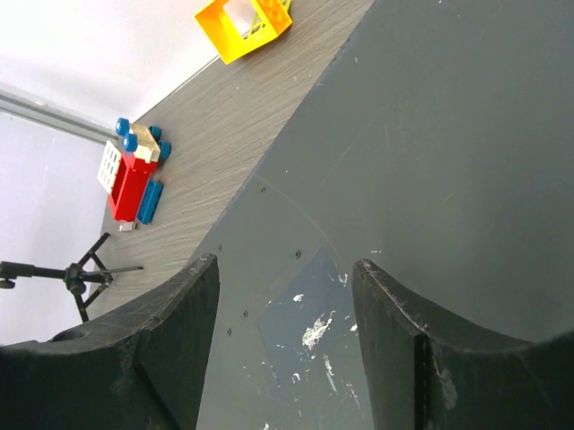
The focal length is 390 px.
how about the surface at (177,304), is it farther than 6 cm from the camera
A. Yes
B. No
A

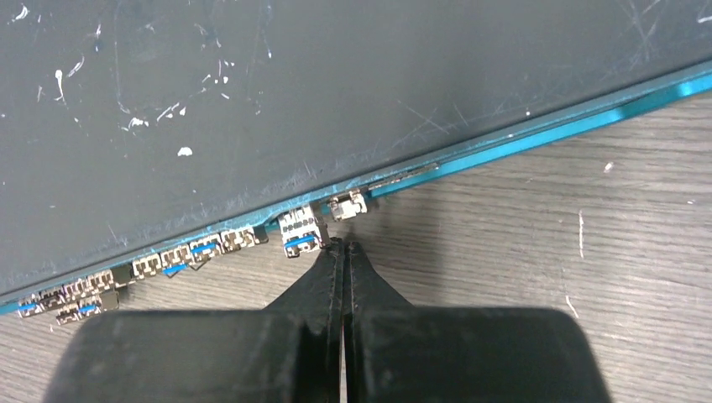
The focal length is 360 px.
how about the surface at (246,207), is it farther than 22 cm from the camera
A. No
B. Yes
A

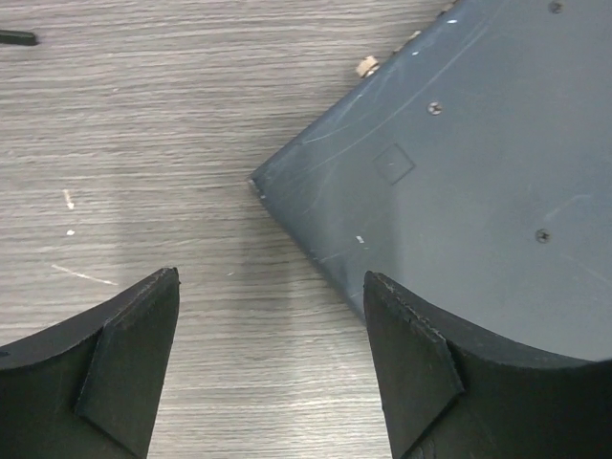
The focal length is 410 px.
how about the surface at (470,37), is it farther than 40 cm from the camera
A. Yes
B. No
B

